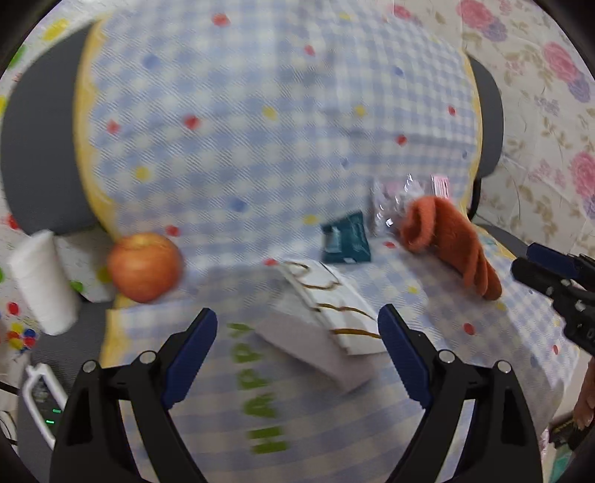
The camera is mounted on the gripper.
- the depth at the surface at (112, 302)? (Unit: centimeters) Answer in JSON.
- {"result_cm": 19.8}
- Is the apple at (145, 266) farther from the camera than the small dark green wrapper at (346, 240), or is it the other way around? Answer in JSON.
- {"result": "small dark green wrapper"}
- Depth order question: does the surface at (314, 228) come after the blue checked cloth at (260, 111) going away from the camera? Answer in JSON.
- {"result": true}
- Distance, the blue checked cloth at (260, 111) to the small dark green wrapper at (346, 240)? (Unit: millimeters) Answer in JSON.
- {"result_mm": 168}
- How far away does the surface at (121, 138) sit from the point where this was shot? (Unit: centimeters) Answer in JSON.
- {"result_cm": 15.2}
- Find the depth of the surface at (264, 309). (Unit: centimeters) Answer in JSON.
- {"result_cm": 19.5}
